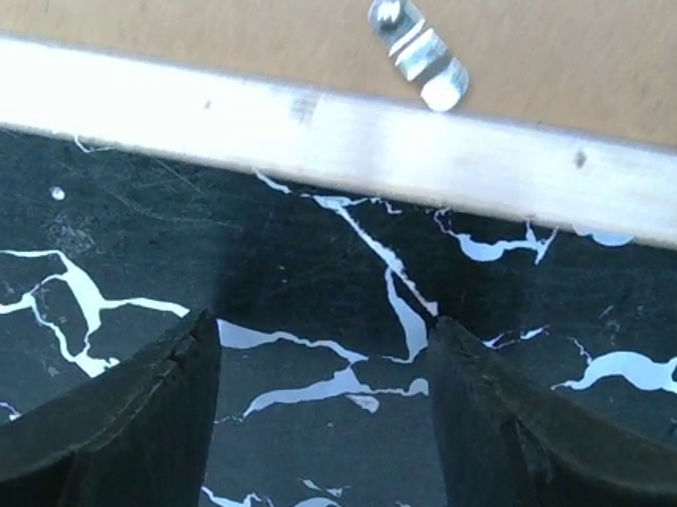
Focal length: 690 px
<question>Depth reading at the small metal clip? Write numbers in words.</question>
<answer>One hundred thirty-three millimetres</answer>
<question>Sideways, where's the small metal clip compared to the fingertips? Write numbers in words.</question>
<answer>Right twenty-one millimetres</answer>
